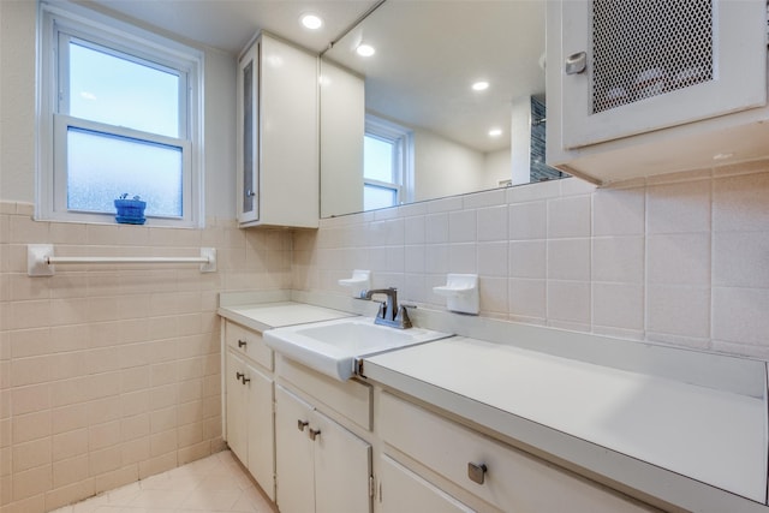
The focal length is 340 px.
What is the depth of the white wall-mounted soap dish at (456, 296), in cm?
117.8
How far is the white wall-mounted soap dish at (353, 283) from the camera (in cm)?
162.0
